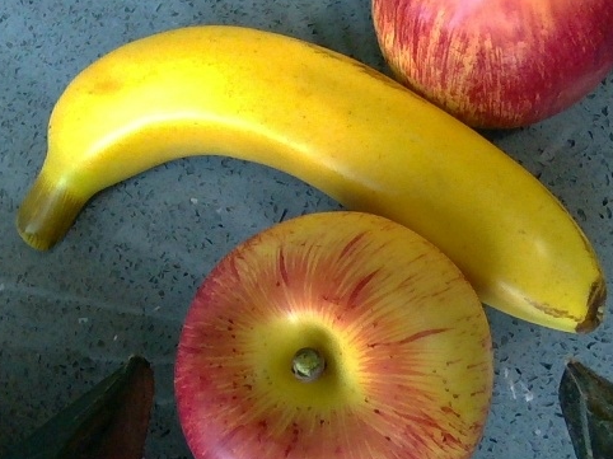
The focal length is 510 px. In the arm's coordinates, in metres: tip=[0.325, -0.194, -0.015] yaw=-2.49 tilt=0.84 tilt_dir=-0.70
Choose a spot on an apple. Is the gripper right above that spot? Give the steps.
Apple: at (335, 375)
Where the gripper would land: (350, 376)
Offset right in the image ≈ -0.003 m
Offset up in the image ≈ 0.000 m
Image right, in the arm's axes = (cos(yaw), sin(yaw)) = (cos(-2.49), sin(-2.49)) = (-0.795, -0.606)
Image up, in the arm's axes = (-sin(yaw), cos(yaw)) = (0.606, -0.795)
Move = offset right × image right + offset up × image up = -0.003 × (-0.795, -0.606) + 0.000 × (0.606, -0.795) = (0.002, 0.002) m
Target = tip + move = (0.325, -0.194) + (0.002, 0.002) = (0.327, -0.192) m
Distance to move = √(0.002² + 0.002²) = 0.003 m
Lined up (within 0.02 m)? 0.003 < 0.02, so yes
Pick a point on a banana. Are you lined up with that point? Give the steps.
Banana: at (280, 102)
Where the gripper would land: (350, 376)
Offset right in the image ≈ -0.022 m
Offset up in the image ≈ 0.076 m
Image right, in the arm's axes = (cos(yaw), sin(yaw)) = (cos(-2.49), sin(-2.49)) = (-0.795, -0.606)
Image up, in the arm's axes = (-sin(yaw), cos(yaw)) = (0.606, -0.795)
Move = offset right × image right + offset up × image up = -0.022 × (-0.795, -0.606) + 0.076 × (0.606, -0.795) = (0.064, -0.047) m
Target = tip + move = (0.325, -0.194) + (0.064, -0.047) = (0.389, -0.241) m
Distance to move = √(0.064² + (-0.047)²) = 0.079 m
Lined up (within 0.02 m)? 0.079 ≥ 0.02, so no
